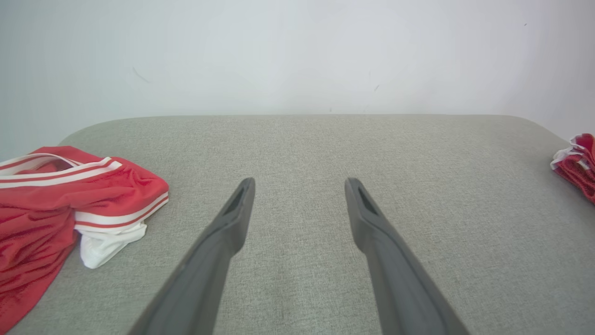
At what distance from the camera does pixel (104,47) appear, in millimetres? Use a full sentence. The range from the camera to pixel (104,47) is 443 mm.
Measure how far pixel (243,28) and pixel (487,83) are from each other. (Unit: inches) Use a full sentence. A string stretched from pixel (243,28) to pixel (487,83) would measure 27.8 in.
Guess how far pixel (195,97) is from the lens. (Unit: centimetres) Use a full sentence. From where the picture was taken, pixel (195,97) is about 54.1 cm away.
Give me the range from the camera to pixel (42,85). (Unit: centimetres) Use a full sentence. Pixel (42,85) has a depth from the camera of 46.1 cm.
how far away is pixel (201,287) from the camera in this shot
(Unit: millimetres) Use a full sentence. The camera is separated from pixel (201,287) by 62 mm.
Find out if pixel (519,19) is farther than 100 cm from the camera No
